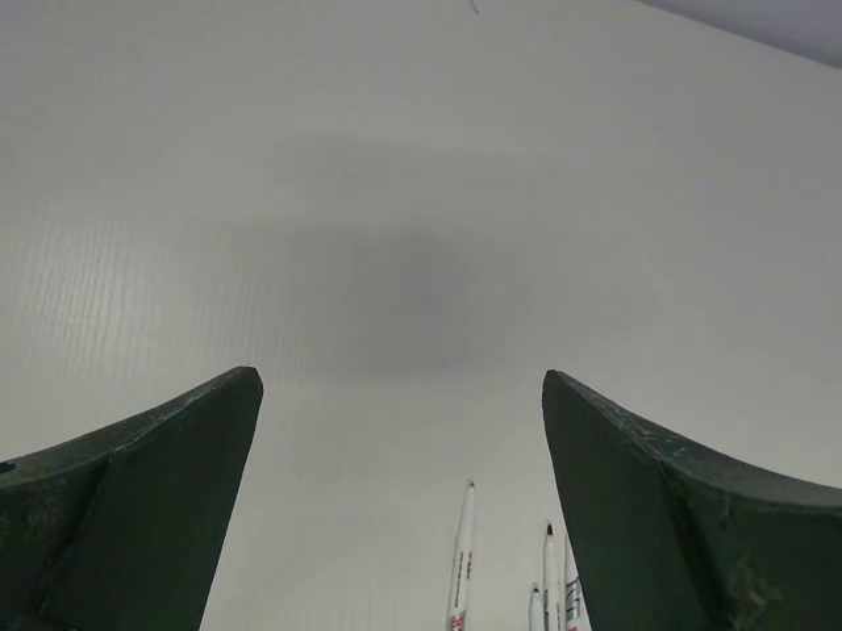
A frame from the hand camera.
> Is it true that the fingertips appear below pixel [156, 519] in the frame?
no
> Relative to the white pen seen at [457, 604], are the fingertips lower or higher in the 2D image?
higher
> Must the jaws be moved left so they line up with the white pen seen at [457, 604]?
no
